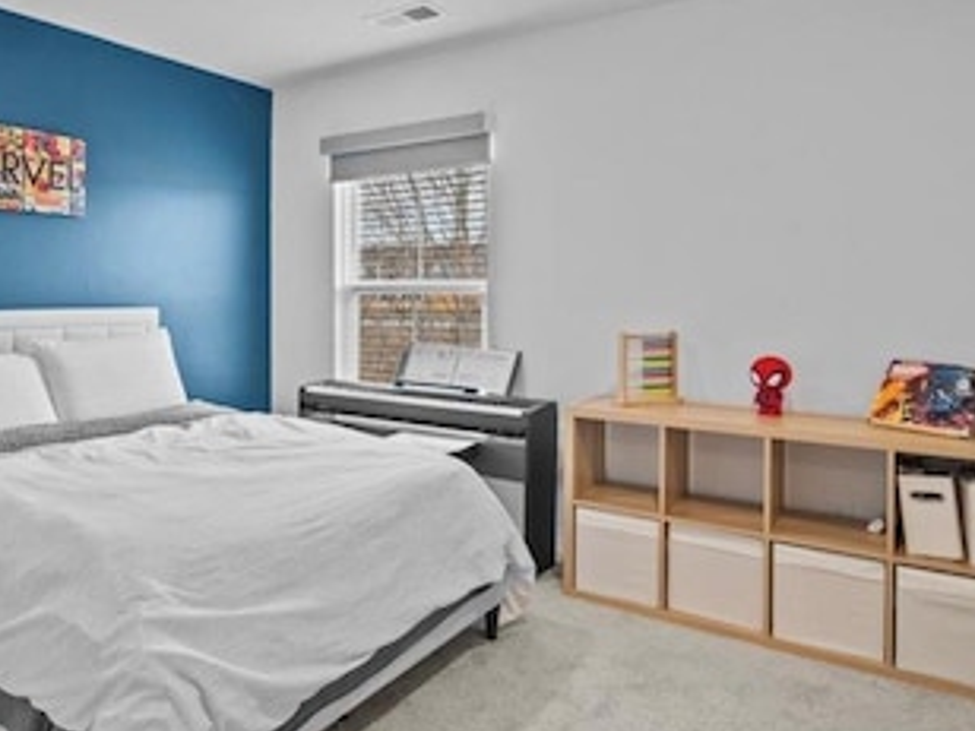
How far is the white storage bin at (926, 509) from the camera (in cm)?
255.3
